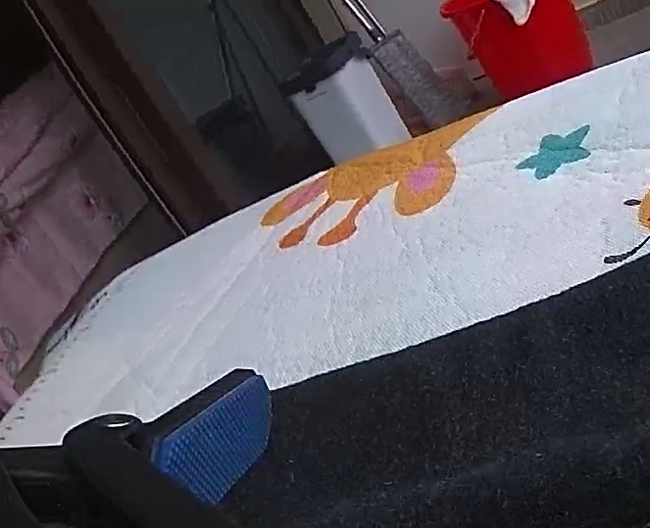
> What's the additional depth of the spot at pixel 480,260 compared with the spot at pixel 166,507 in cm?
26.2 centimetres
> Is the spot at pixel 115,211 farther from the camera than the spot at pixel 144,69? (yes/no)
yes
> How much is the distance from the spot at pixel 166,507 to the spot at pixel 144,69 in cm?
159.0 centimetres
> 20 centimetres: is the spot at pixel 559,186 farther than that from the camera? (yes/no)
yes
> Where along the depth axis is the spot at pixel 319,183, counting from the camera in cm?
56.3 centimetres
> Between the spot at pixel 559,186 and the spot at pixel 122,307, what's the distance in cm?
38.9 centimetres
> what is distance between the spot at pixel 319,183 and the spot at pixel 115,211
In cm, please.
173.4 centimetres
